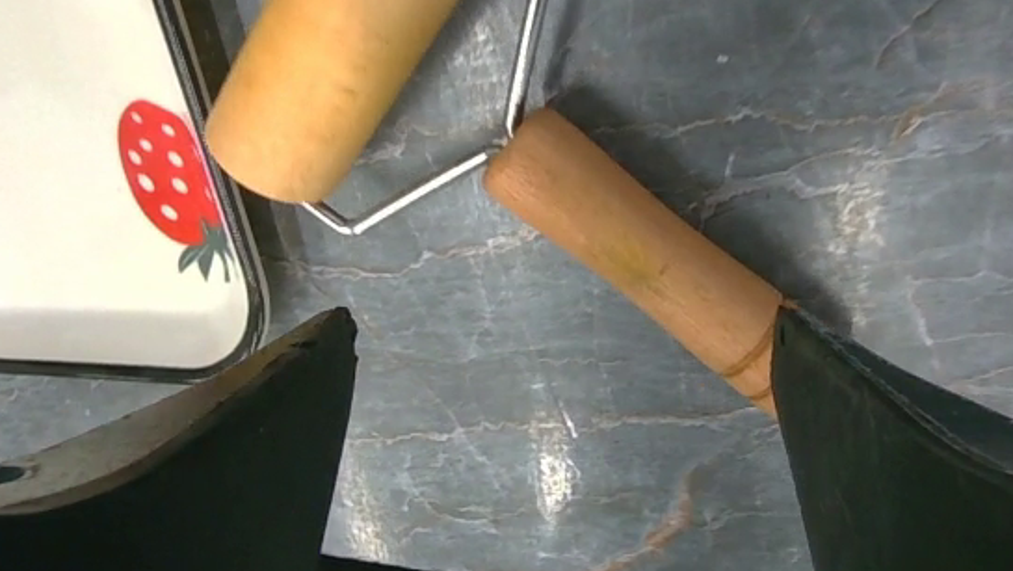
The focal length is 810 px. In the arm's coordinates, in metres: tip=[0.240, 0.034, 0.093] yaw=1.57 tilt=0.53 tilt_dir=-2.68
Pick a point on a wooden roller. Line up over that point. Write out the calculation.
Wooden roller: at (554, 179)
Where the gripper would land: (633, 196)
Error right in the image: about -0.020 m
Error up in the image: about 0.004 m
Image right, in the arm's axes = (cos(yaw), sin(yaw)) = (cos(1.57), sin(1.57)) = (0.001, 1.000)
Image up, in the arm's axes = (-sin(yaw), cos(yaw)) = (-1.000, 0.001)
Move = error right * image right + error up * image up = -0.020 * (0.001, 1.000) + 0.004 * (-1.000, 0.001) = (-0.004, -0.020) m
New position = tip + move = (0.240, 0.034) + (-0.004, -0.020) = (0.236, 0.014) m
Length of the move = sqrt((-0.004)^2 + (-0.020)^2) = 0.02040 m
Lined up before the move (within 0.02 m)? 0.02040 >= 0.02, so no
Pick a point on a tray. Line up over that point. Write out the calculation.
Tray: at (19, 239)
Where the gripper would land: (633, 196)
Error right in the image: about -0.237 m
Error up in the image: about -0.046 m
Image right, in the arm's axes = (cos(yaw), sin(yaw)) = (cos(1.57), sin(1.57)) = (0.001, 1.000)
Image up, in the arm's axes = (-sin(yaw), cos(yaw)) = (-1.000, 0.001)
Move = error right * image right + error up * image up = -0.237 * (0.001, 1.000) + (-0.046) * (-1.000, 0.001) = (0.046, -0.237) m
New position = tip + move = (0.240, 0.034) + (0.046, -0.237) = (0.286, -0.203) m
Length of the move = sqrt(0.046^2 + (-0.237)^2) = 0.241 m
Lined up before the move (within 0.02 m)? 0.241 >= 0.02, so no
